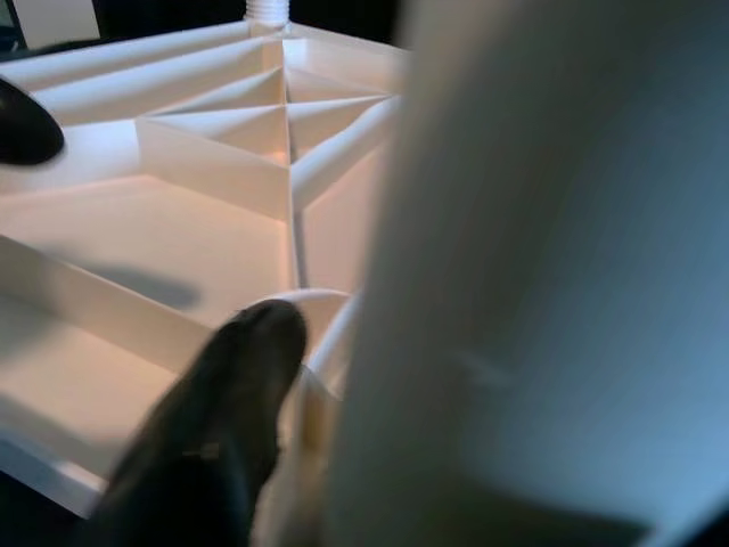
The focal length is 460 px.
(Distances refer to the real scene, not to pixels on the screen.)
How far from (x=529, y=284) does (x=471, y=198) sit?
0.016 m

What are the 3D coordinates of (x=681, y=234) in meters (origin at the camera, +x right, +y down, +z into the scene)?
(0.038, -0.004, 0.056)

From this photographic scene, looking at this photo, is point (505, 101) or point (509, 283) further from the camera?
point (509, 283)

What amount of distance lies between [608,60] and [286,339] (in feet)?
0.215

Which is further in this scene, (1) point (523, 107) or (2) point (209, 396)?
(2) point (209, 396)

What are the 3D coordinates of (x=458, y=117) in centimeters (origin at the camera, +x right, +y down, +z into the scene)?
(1.1, -1.7, 5.3)

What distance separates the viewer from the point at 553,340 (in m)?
0.069

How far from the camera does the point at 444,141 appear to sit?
0.055 m

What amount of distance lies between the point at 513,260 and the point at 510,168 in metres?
0.021

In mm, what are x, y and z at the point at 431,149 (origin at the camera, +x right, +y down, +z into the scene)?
(12, -21, 80)

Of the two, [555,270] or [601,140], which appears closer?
[601,140]

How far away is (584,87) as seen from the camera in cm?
4.2

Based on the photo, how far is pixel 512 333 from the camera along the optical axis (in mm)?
71

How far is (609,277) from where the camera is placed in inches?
2.41

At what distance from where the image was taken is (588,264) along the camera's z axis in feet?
0.204

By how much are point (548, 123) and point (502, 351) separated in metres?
0.039

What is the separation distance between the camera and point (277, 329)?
0.084 m

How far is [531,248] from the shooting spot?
0.065 m

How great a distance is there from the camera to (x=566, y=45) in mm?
43

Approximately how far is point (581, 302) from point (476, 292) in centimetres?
1.5
